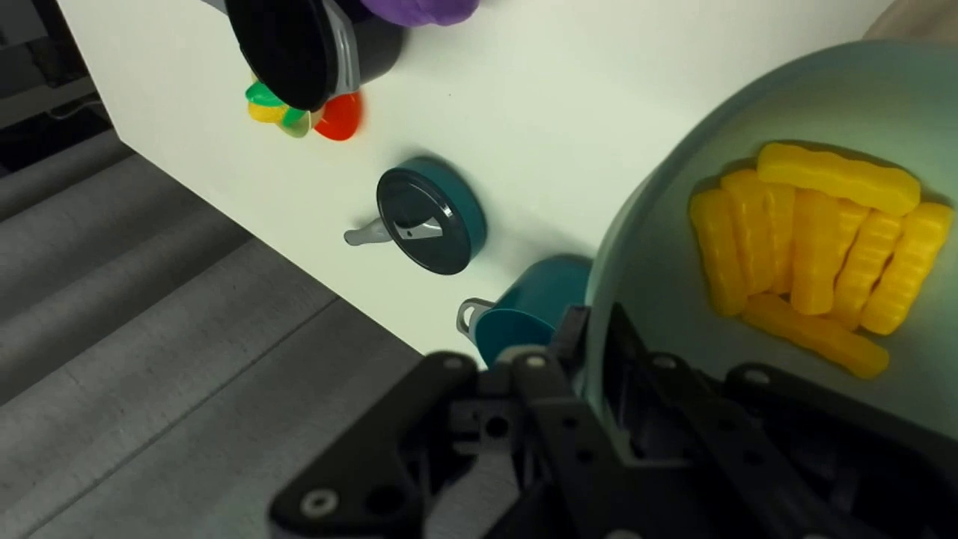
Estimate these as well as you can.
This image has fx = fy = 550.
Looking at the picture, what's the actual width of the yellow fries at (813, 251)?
8 cm
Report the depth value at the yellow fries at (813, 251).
19 cm
